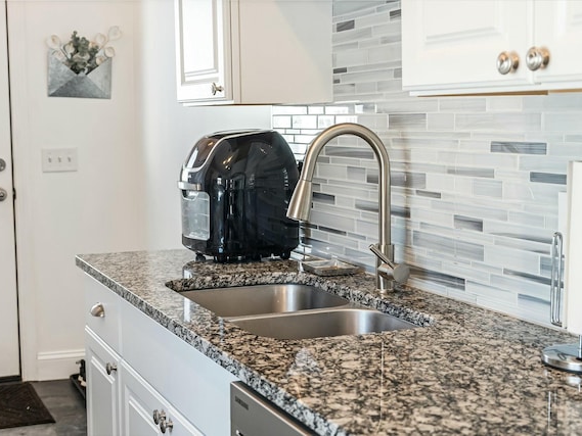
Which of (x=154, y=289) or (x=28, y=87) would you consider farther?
(x=28, y=87)

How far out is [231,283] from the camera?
7.85ft

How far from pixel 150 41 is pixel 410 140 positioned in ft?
7.51

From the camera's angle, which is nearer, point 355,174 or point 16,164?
point 355,174

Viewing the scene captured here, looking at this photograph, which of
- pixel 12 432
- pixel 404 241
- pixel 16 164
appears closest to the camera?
pixel 404 241

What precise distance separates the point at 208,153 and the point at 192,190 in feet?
0.42

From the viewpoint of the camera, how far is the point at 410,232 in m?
2.24

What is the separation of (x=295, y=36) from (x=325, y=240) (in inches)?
24.5

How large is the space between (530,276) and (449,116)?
17.6 inches

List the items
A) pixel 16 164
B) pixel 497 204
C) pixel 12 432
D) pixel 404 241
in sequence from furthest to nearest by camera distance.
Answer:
pixel 16 164 → pixel 12 432 → pixel 404 241 → pixel 497 204

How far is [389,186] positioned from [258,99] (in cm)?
58

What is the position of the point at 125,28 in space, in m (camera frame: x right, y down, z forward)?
(-0.83, -0.96, 4.37)

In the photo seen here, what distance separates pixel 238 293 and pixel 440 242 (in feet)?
1.96

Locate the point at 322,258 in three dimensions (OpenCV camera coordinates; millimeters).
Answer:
(97, 125, 2644)

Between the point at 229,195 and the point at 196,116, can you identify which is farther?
the point at 196,116

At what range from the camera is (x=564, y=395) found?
1309 millimetres

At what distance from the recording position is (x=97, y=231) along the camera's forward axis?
4.40m

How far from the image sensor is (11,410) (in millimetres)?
3807

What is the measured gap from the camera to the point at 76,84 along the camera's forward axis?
14.0ft

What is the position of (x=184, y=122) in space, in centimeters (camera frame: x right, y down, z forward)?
(-46, -42, 379)

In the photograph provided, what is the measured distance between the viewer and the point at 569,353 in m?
1.47

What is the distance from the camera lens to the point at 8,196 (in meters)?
4.19

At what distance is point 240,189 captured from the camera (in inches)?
103
